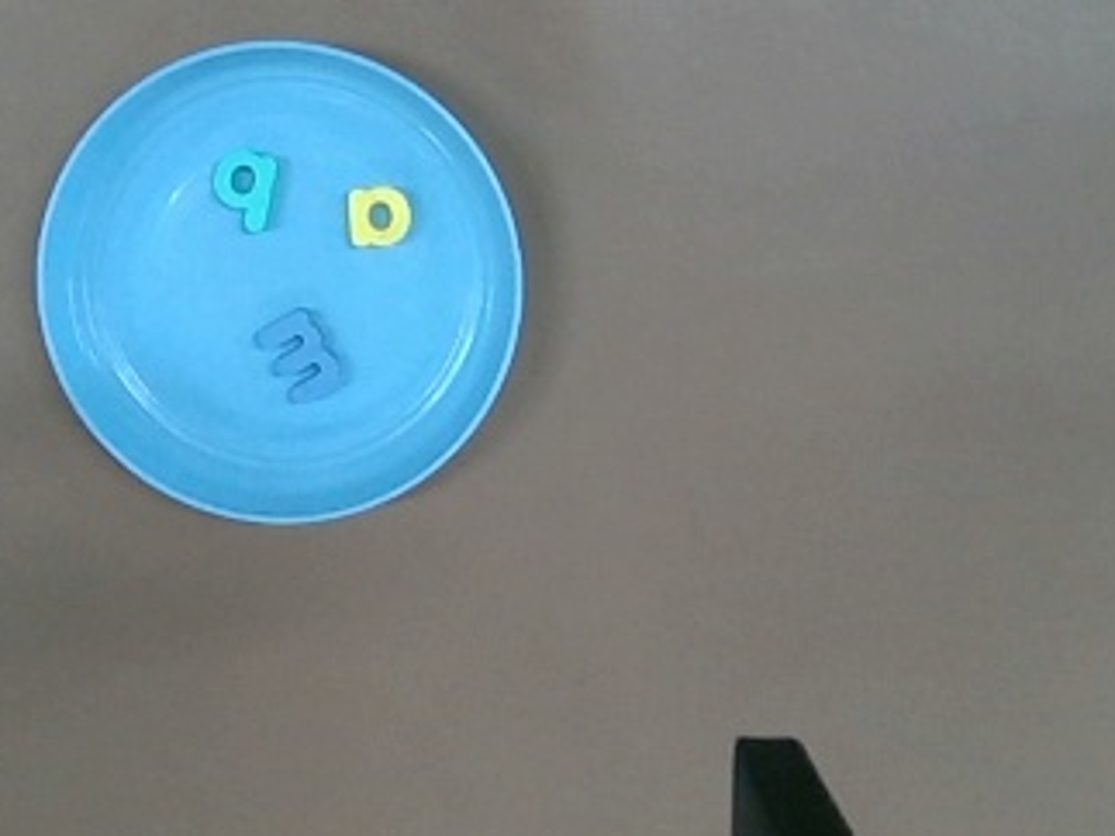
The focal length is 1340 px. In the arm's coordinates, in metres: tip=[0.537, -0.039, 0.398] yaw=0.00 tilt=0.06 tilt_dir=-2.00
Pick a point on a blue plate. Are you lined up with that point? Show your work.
Blue plate: at (98, 285)
Spot straight below the gripper: (428, 277)
Error right in the image: about -0.138 m
Error up in the image: about 0.000 m
Image right, in the arm's axes = (cos(yaw), sin(yaw)) = (cos(0.00), sin(0.00)) = (1.000, 0.000)
Image up, in the arm's axes = (-sin(yaw), cos(yaw)) = (0.000, 1.000)
Move = error right * image right + error up * image up = -0.138 * (1.000, 0.000) + 0.000 * (0.000, 1.000) = (-0.138, 0.000) m
New position = tip + move = (0.537, -0.039) + (-0.138, 0.000) = (0.399, -0.039) m
Distance to move = sqrt((-0.138)^2 + 0.000^2) = 0.138 m
Lined up (within 0.02 m)? 0.138 >= 0.02, so no
